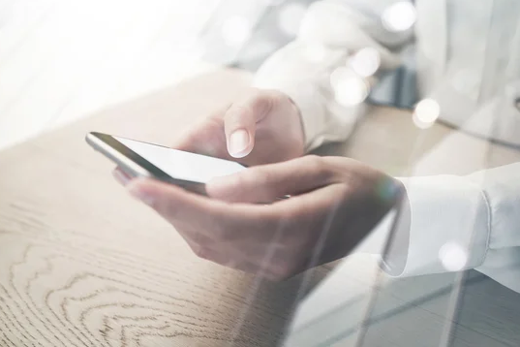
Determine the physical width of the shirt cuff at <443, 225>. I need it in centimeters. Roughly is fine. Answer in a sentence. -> The width across the shirt cuff at <443, 225> works out to 7 cm.
